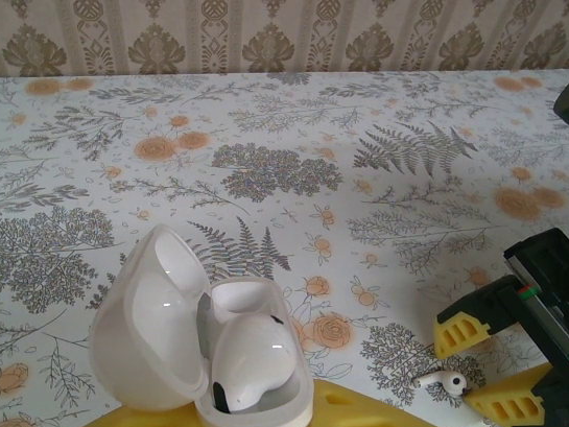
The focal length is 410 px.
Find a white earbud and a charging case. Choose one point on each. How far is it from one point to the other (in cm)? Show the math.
White earbud: pixel (253, 359), depth ≈ 6.6 cm
Charging case: pixel (148, 362), depth ≈ 5.8 cm
Offset in the image plane ≈ 1.5 cm
Depth offset = 6.6 - 5.8 = 0.8 cm
Straight-line distance = sqrt(offset in the image plane^2 + depth offset^2) = sqrt(1.5^2 + 0.8^2) = 1.7 cm
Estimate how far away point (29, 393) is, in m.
0.25
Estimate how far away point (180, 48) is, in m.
0.50
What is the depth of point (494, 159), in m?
0.45
